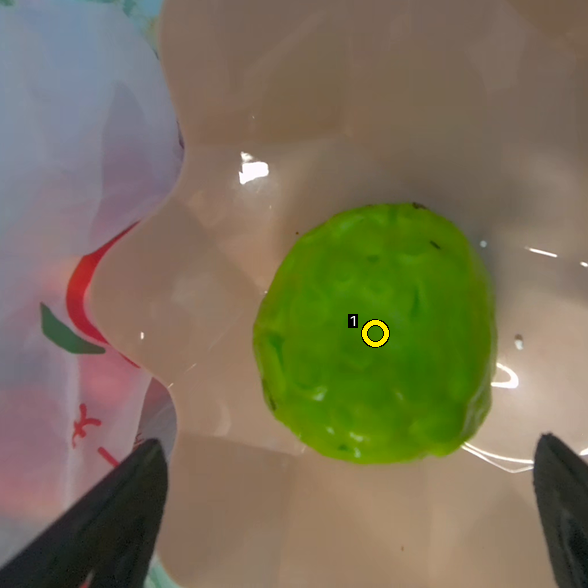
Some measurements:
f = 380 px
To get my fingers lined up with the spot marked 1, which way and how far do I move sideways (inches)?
0.3 inches right
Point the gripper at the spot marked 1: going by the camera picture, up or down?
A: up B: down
A
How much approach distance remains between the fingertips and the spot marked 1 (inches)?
0.3 inches
